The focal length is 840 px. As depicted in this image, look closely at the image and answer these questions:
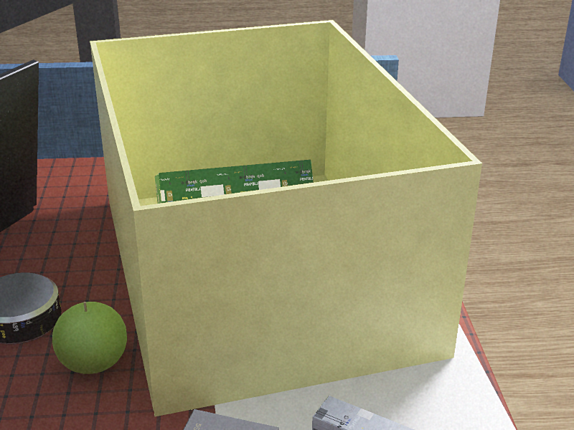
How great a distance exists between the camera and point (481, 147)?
2.969 metres

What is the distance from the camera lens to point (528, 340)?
2.065 meters

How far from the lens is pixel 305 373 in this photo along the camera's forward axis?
792mm

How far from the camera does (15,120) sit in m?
0.962

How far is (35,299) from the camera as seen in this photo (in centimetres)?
85.9

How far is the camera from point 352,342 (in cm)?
78.8

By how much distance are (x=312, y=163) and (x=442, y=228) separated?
0.417 m

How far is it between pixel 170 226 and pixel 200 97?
41.1cm

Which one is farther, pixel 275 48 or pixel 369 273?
pixel 275 48

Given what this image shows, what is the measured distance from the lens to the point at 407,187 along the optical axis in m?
0.715

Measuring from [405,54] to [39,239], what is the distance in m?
2.231

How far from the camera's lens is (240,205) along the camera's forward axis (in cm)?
67.6

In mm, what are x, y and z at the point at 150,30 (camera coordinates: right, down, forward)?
(-656, -887, 4018)

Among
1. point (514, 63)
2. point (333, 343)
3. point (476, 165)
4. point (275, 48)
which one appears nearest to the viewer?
point (476, 165)

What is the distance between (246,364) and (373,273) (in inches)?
5.62

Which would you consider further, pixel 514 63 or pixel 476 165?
pixel 514 63

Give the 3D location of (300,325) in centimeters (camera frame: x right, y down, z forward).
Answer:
(1.3, 10.0, 75.9)

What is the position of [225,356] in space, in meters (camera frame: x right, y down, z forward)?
(-0.055, 0.127, 0.753)

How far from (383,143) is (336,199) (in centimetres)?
24.5

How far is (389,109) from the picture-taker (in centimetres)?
89.4

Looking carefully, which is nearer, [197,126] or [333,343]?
[333,343]

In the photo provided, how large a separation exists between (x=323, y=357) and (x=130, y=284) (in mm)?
211

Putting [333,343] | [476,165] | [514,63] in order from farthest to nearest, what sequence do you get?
[514,63] → [333,343] → [476,165]
